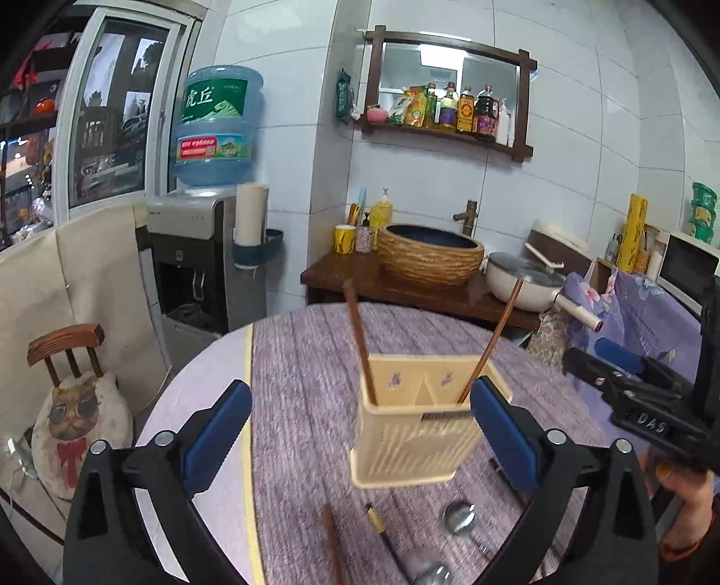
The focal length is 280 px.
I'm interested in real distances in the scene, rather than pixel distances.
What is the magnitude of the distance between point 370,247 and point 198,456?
1091mm

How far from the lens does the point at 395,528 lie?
226mm

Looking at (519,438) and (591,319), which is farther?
(591,319)

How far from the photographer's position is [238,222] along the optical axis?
0.674 meters

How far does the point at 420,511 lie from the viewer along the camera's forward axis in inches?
9.74

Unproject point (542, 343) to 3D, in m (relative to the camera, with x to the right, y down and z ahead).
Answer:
(0.599, 0.136, 0.760)

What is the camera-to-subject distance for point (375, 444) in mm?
229

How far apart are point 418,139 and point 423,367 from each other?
3.541 feet

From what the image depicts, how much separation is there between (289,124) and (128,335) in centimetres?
87.9

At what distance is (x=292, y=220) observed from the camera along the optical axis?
0.874m

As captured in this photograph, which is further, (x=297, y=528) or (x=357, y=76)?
(x=357, y=76)

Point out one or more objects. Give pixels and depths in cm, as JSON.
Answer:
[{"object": "yellow holder", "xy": [414, 446], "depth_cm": 23.5}]

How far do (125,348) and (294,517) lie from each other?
2.753ft

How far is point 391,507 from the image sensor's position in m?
0.253

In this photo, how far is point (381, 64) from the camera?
87.6 cm

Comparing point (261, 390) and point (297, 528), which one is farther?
point (261, 390)

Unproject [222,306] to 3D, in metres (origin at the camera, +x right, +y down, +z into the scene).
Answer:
(-0.417, 0.014, 0.759)

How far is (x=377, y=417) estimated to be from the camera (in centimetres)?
20.9
